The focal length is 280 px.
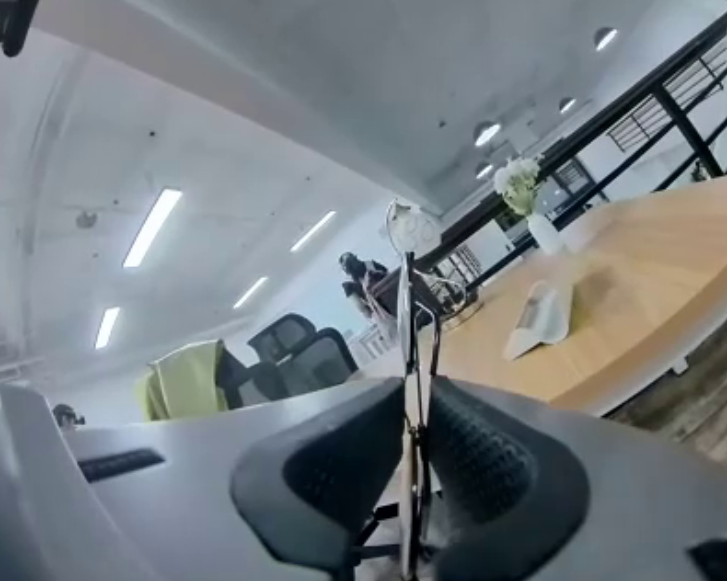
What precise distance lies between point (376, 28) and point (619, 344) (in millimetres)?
3547

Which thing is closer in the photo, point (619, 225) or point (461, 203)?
point (619, 225)

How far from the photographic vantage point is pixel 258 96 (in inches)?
51.07

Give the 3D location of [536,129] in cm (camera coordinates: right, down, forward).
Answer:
(418.6, -394.3, 525.1)

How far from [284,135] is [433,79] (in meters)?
3.101

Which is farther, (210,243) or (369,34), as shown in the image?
(210,243)

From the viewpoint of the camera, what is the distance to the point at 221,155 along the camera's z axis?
3.342m

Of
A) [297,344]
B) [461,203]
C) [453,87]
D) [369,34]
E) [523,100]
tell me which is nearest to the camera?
[297,344]

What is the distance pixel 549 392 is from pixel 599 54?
6.730 meters

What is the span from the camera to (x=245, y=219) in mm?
4814

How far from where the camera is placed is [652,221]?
30.2 cm

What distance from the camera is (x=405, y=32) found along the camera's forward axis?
2415mm

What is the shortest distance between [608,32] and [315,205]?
258.49 inches

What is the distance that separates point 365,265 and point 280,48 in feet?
7.479

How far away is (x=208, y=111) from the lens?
265.6 cm

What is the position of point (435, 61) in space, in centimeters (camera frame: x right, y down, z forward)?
(88.5, -320.0, 300.5)

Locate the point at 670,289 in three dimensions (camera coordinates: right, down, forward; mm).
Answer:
(301, 13, 176)

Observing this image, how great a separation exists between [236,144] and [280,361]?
327.9 cm

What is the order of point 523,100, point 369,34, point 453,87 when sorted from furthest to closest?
point 523,100
point 453,87
point 369,34

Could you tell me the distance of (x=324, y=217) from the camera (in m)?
5.755

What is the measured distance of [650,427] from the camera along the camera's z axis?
0.637m

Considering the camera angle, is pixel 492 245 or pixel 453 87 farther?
pixel 492 245

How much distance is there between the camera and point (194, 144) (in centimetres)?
293.1
